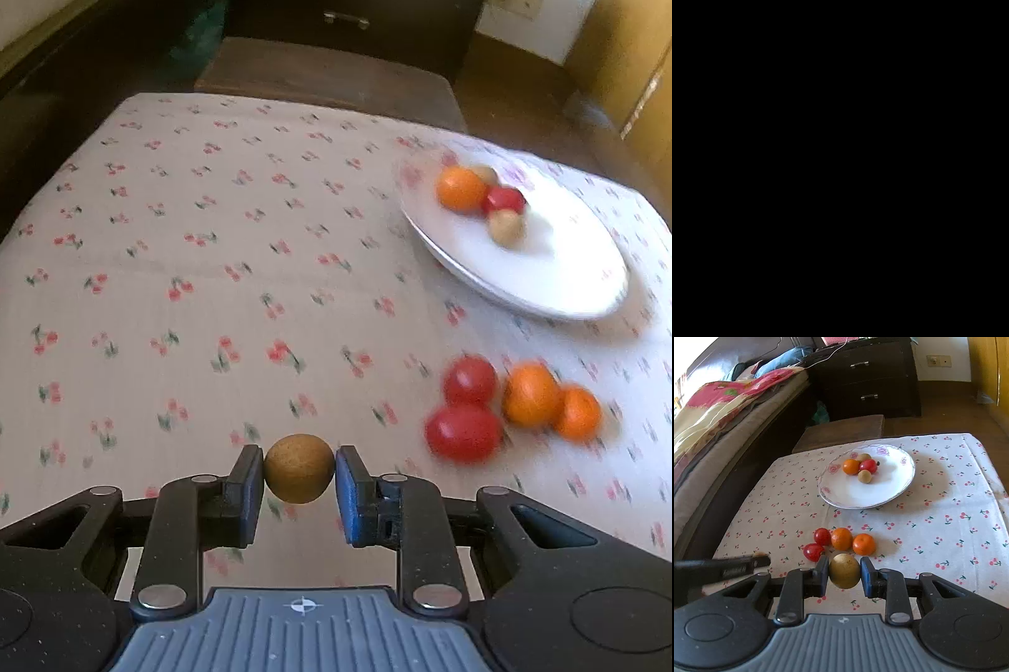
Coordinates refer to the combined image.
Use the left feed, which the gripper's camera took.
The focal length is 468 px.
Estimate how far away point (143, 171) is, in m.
0.301
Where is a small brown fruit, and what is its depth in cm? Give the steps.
Location: (300, 469)
Endpoints: (298, 433), (298, 505)
Size in the image = 505 − 433 = 72 px
Actual size ≈ 2.3 cm
Distance = focal length × actual size ÷ size in the image = 468 × 2.3 ÷ 72 = 14.9 cm
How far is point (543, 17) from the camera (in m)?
0.997
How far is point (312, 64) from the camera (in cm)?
44.4
